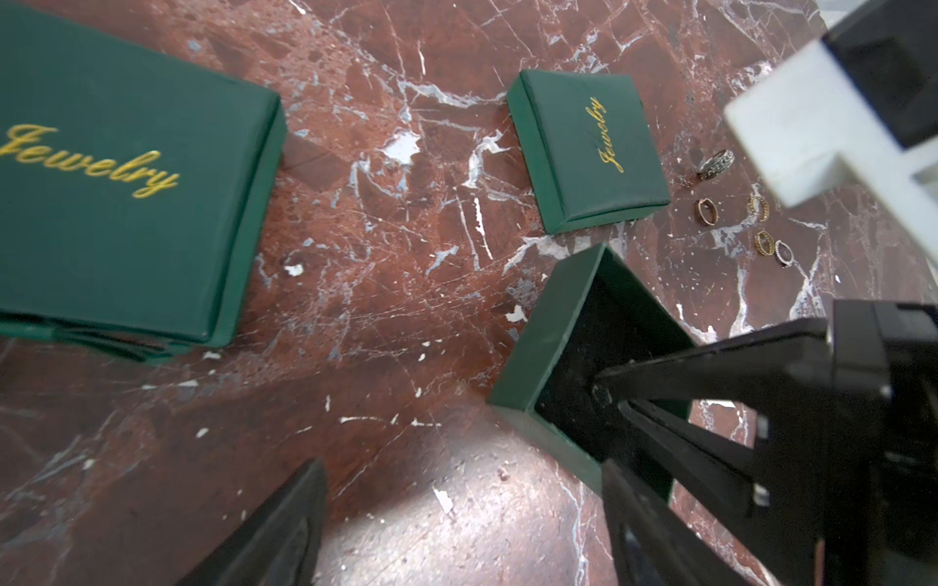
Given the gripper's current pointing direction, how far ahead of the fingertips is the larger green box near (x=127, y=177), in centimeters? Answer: Still 3.9 cm.
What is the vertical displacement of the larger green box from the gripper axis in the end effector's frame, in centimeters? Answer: Roughly 7.2 cm up.
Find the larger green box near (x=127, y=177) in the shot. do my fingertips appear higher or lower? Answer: In the shot, the fingertips appear lower than the larger green box near (x=127, y=177).
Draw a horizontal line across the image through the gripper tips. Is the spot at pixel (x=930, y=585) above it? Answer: No.
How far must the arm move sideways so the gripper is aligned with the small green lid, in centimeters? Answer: Close to 6.9 cm to the right.
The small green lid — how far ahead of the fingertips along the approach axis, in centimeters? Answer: The small green lid is 13.8 cm ahead.
